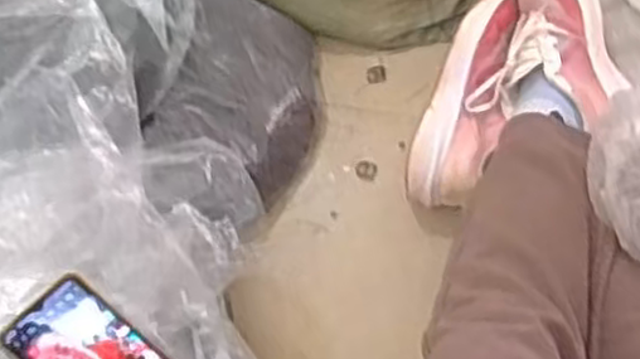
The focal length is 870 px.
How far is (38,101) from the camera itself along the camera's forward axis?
698mm

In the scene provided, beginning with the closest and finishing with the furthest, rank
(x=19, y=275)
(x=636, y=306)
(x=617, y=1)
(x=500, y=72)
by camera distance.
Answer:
(x=636, y=306), (x=19, y=275), (x=500, y=72), (x=617, y=1)

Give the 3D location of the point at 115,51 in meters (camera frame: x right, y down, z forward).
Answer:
(-0.156, -0.100, 0.702)

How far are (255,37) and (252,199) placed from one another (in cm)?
22.8

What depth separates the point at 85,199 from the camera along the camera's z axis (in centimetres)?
70.4

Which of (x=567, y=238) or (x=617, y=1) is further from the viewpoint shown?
(x=617, y=1)

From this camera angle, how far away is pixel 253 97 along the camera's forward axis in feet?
2.926

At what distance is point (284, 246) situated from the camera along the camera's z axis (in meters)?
0.899

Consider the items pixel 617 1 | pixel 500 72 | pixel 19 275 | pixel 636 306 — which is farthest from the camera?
pixel 617 1

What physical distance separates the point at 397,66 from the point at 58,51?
392mm

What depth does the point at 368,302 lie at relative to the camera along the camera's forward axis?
0.864 m

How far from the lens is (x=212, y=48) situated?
0.888 metres

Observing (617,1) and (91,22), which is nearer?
(91,22)

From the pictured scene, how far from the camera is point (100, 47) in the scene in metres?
0.694

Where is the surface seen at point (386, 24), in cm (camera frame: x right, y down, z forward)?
(7.3, -16.9, 94.8)

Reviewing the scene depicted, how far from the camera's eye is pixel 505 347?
1.817ft

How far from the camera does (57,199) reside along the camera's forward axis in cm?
70.4

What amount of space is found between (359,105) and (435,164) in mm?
151

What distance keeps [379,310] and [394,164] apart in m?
0.155

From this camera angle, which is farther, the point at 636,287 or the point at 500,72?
the point at 500,72

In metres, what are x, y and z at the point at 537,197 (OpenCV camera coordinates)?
(0.179, 0.015, 0.703)

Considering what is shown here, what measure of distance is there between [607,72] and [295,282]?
375 mm

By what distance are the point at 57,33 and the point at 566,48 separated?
456 millimetres
